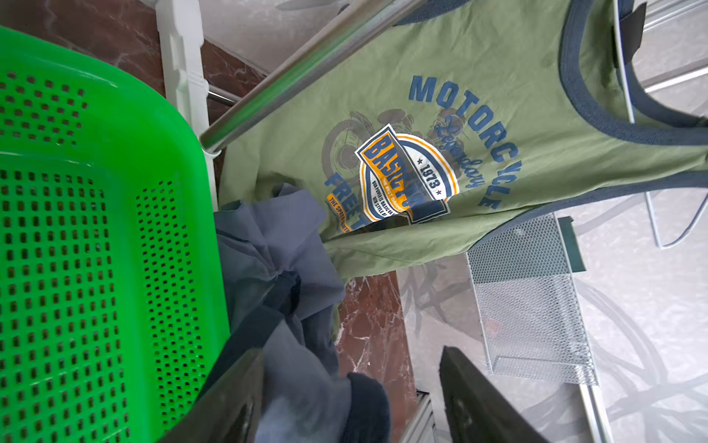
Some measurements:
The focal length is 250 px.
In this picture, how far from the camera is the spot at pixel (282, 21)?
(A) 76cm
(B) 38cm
B
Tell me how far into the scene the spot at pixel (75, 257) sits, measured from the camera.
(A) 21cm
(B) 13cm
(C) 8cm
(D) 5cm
A
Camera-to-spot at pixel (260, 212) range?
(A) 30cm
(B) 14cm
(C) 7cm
A
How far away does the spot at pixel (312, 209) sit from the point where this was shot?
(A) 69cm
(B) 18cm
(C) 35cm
C
